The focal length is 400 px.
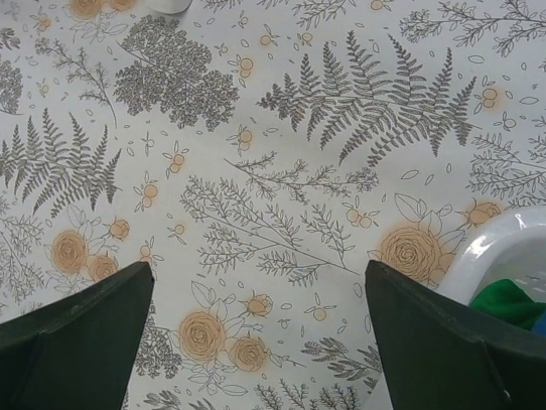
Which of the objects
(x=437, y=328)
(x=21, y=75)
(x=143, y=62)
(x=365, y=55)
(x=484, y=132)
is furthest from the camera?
(x=21, y=75)

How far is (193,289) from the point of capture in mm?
318

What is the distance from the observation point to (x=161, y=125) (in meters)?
0.340

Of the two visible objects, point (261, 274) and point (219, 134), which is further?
point (219, 134)

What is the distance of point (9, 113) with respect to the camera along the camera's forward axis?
383mm

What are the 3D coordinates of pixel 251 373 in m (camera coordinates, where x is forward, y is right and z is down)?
(0.300, -0.017, 0.130)

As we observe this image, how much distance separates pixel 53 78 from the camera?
37.4 centimetres

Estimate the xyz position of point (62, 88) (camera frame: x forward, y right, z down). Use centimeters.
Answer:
(37.0, -19.9, -11.0)

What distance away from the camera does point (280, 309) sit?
0.983 ft

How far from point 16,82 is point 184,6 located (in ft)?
0.625

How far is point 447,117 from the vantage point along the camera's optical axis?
0.932 ft

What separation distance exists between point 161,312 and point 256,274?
0.291 ft

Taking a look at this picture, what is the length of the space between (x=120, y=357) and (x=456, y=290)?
0.465ft

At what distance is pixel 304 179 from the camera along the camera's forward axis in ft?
1.000

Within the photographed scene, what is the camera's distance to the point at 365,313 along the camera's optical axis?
0.284 m

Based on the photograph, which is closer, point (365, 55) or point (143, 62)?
point (365, 55)

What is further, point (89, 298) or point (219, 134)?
point (219, 134)

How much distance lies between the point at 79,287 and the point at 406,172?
0.958 feet

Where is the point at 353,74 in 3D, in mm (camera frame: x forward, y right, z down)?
(304, 60, -99)

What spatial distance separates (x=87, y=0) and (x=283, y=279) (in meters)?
0.319

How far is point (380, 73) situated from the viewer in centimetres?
29.9

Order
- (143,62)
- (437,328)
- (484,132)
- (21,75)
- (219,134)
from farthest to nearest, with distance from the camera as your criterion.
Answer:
1. (21,75)
2. (143,62)
3. (219,134)
4. (484,132)
5. (437,328)

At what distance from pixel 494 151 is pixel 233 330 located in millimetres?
230
